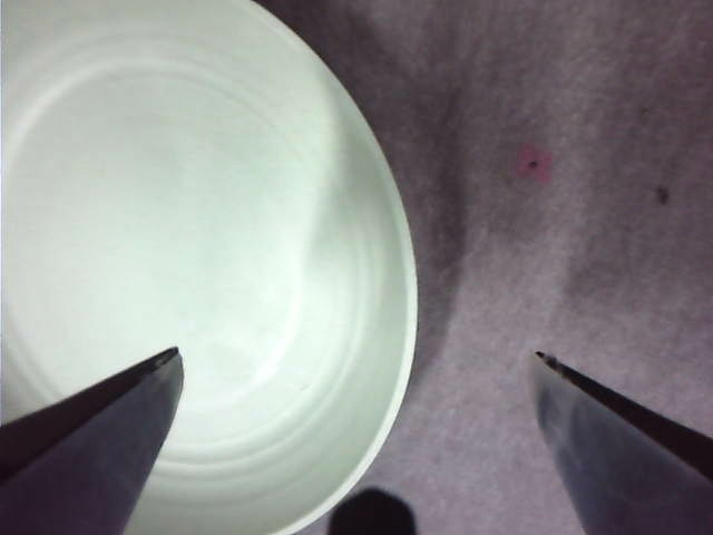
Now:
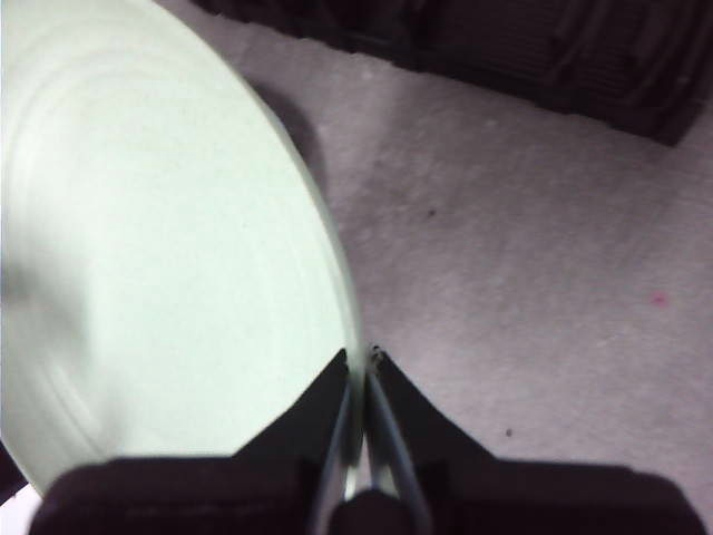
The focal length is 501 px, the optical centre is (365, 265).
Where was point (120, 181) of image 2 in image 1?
out of view
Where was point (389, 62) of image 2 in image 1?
out of view
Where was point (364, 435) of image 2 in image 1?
on the gripper
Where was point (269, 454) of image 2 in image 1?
on the gripper
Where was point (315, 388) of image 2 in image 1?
on the gripper
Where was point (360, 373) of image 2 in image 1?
on the gripper
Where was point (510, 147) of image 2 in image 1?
out of view
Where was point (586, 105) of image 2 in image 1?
out of view
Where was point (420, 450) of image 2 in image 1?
on the gripper
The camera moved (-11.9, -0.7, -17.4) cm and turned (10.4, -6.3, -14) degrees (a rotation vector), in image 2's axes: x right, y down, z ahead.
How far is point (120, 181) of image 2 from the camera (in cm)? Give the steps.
Match in image 1: out of view, so can't triangulate
Estimated depth ≈ 17.9 cm
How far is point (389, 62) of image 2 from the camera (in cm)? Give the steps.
Match in image 1: out of view, so can't triangulate
Estimated depth ≈ 39.6 cm
